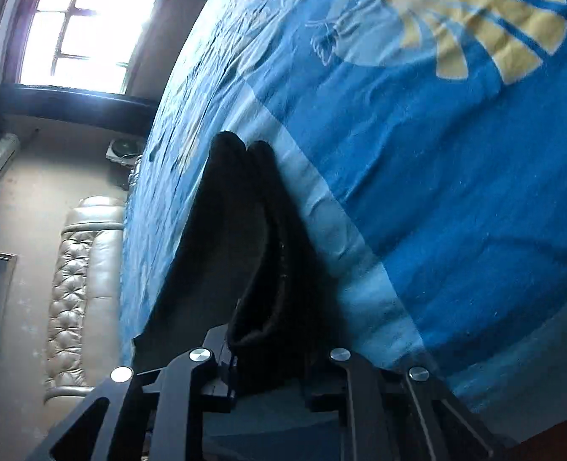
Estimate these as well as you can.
Looking through the camera, the spot at pixel (x=287, y=155) is about 12.7 centimetres away.
From the lens, the spot at pixel (x=417, y=375) is about 6.1 centimetres away.
Judging by eye, the spot at pixel (x=203, y=381) is 6.8 centimetres from the camera.
Of the spot at pixel (x=123, y=123) and the spot at pixel (x=377, y=154), the one sitting further away is the spot at pixel (x=123, y=123).
